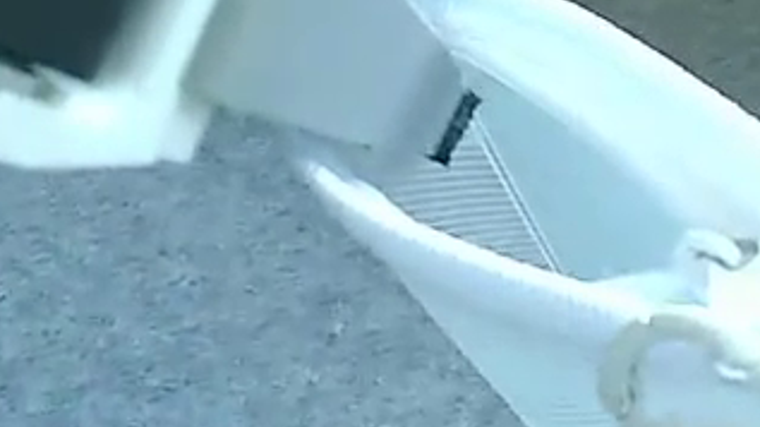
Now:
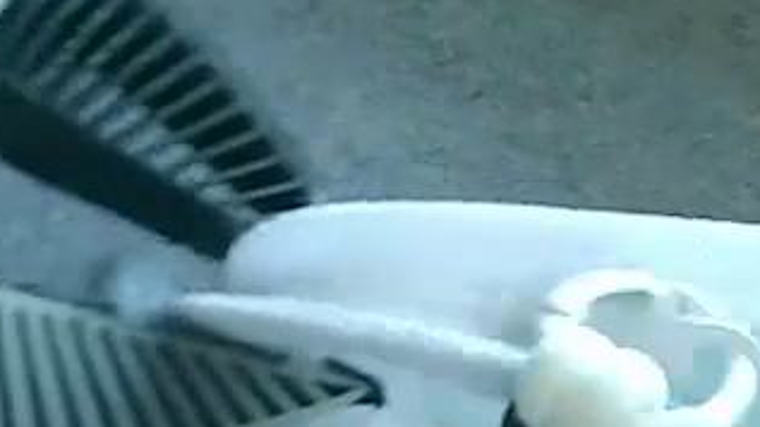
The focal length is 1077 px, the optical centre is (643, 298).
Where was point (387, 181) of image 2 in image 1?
out of view
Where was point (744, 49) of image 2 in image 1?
out of view
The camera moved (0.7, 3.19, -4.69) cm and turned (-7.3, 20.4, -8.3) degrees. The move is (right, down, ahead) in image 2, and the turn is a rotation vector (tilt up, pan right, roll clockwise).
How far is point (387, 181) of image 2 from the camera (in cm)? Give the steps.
Same point in image 1: out of view, so can't triangulate
Depth ≈ 40.8 cm
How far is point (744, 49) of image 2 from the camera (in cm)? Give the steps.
Same point in image 1: out of view, so can't triangulate
Depth ≈ 51.2 cm
